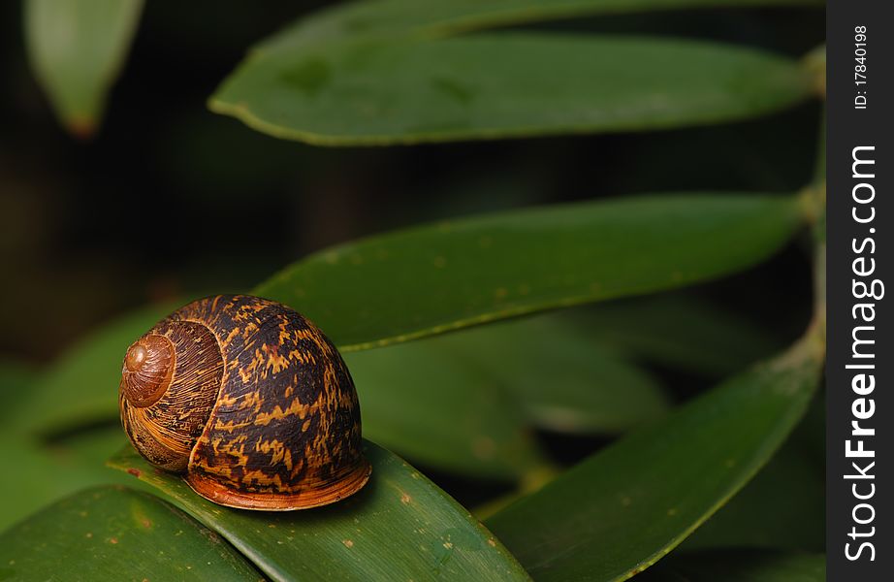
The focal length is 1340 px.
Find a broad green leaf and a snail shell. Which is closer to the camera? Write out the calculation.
Broad green leaf: at (500, 85), depth ~ 19.4 cm
Snail shell: at (244, 405), depth ~ 14.5 cm
Compare the depths: 14.5 < 19.4
Closer to the camera: snail shell
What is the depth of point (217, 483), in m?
0.145
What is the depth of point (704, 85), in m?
0.197
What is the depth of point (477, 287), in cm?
16.5
